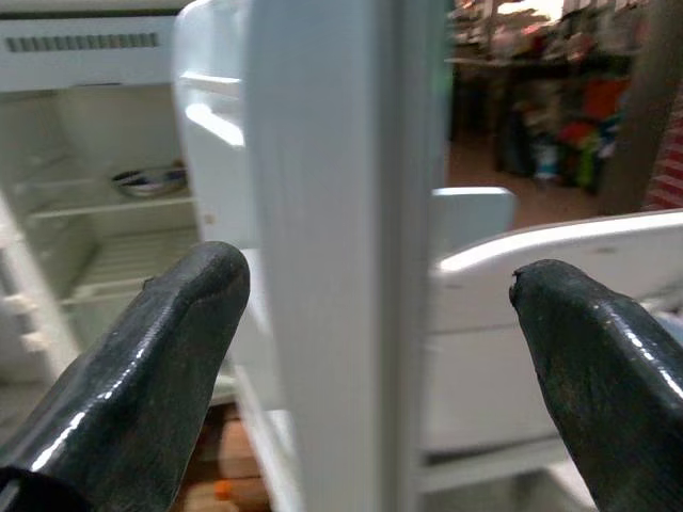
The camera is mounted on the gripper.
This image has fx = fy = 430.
Identify the one closer to the camera: the door located at (332, 245) or the spot at (14, 47).
(a) the spot at (14, 47)
(b) the door located at (332, 245)
-> (b)
dist the spot at (366, 257) to the door located at (332, 245)?
(a) 27 mm
(b) 41 mm
-> (a)
What's the distance from my viewpoint to the spot at (366, 257)?
(a) 39 mm
(b) 296 mm
(c) 151 mm
(d) 77 mm
-> (b)
Could you check if the spot at (660, 344) is closer to the camera than 40 mm?
(a) Yes
(b) No
-> (b)
Estimate the distance from the camera to the spot at (528, 249).
(a) 221 mm
(b) 348 mm
(c) 547 mm
(d) 860 mm
-> (b)
Could you tell me how far apart the spot at (528, 249) and the spot at (307, 480) really are?
(a) 276 mm
(b) 558 mm
(c) 137 mm
-> (a)
